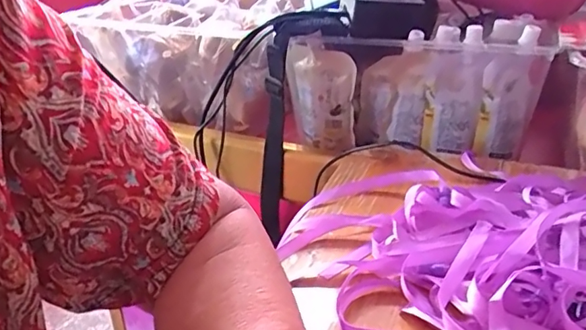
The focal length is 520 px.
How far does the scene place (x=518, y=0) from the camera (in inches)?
22.44

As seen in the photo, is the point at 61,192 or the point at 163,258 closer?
the point at 61,192

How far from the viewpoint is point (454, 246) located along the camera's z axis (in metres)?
0.333

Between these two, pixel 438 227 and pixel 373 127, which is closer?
pixel 438 227

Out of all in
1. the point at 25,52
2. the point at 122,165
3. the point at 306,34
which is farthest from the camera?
the point at 306,34

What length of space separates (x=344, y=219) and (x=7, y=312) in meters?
0.245

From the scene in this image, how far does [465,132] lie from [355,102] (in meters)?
0.129

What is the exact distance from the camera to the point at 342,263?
357 mm

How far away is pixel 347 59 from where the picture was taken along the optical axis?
56.5 cm

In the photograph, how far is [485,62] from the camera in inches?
20.54

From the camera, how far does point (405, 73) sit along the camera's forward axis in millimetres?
573

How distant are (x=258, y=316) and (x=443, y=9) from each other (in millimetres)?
534

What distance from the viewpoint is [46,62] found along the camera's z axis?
0.207 metres

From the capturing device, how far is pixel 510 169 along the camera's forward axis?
1.544 feet

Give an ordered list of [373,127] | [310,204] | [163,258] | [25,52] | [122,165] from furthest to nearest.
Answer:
[373,127] > [310,204] > [163,258] > [122,165] > [25,52]

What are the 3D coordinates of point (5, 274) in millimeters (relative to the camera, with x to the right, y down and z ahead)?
(-115, 44, 208)

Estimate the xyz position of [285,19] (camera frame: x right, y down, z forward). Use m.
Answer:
(-0.007, -0.154, 0.553)

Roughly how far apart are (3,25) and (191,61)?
0.522m

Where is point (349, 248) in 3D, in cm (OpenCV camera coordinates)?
(4.1, 6.1, 37.9)

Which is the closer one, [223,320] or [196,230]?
[223,320]

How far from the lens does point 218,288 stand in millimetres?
235

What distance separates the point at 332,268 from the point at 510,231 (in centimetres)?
12.1

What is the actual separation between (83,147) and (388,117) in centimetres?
42.8
